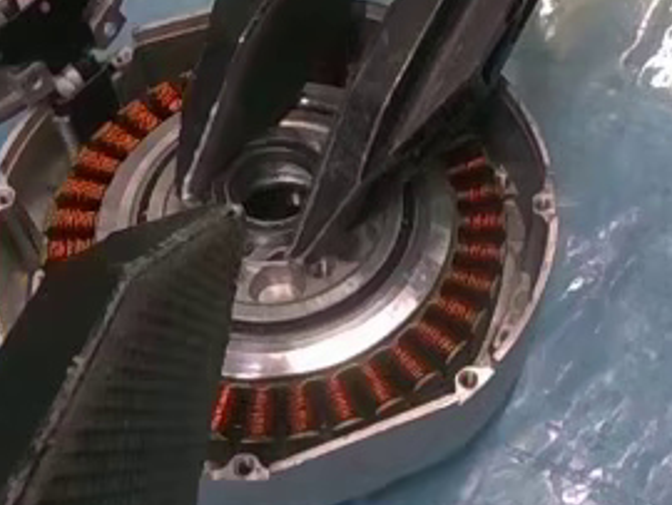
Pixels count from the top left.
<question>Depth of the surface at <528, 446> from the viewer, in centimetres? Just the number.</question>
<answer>17.1</answer>
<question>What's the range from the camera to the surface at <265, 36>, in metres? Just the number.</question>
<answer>0.160</answer>
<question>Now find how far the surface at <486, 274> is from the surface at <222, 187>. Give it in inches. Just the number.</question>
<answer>1.8</answer>
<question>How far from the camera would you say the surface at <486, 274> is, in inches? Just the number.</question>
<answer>6.4</answer>
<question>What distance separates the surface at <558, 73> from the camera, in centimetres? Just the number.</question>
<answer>21.8</answer>
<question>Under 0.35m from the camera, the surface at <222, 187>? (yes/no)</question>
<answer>yes</answer>
